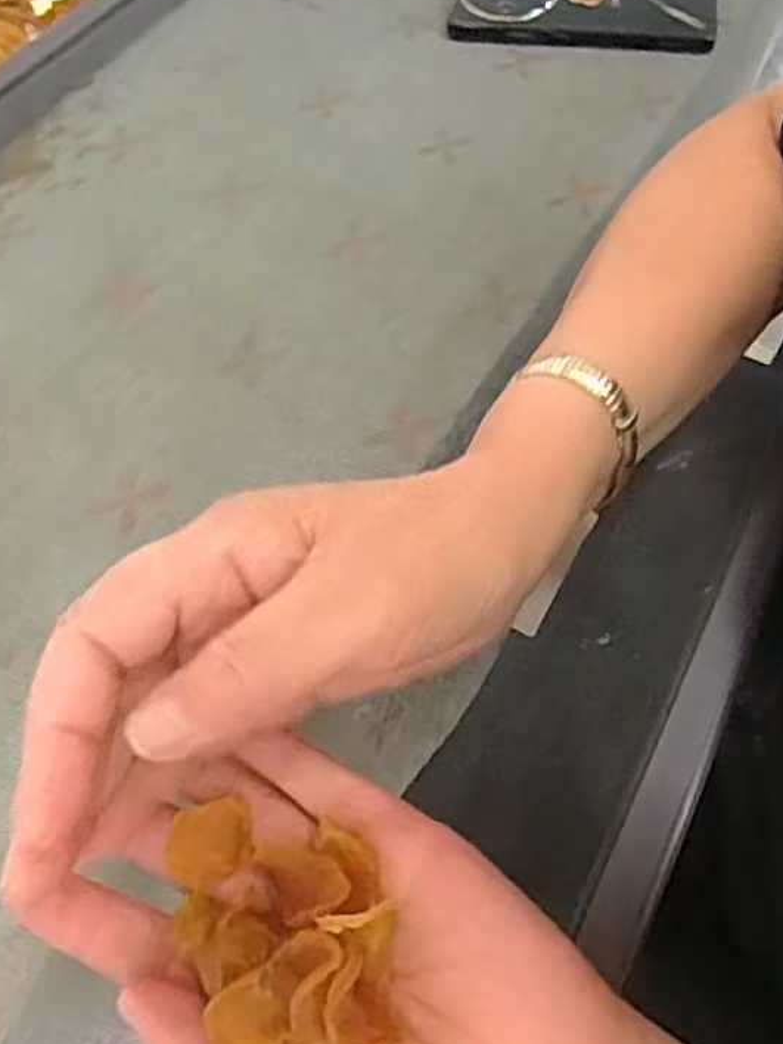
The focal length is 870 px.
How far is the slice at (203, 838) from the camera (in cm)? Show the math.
Edge pixels: (209, 800), (209, 892)
True size ≈ 2.5 cm
Size in the image = 892 − 800 = 92 px
Distance from the camera = focal length × true size / size in the image = 870 × 2.5 / 92 = 23.6 cm
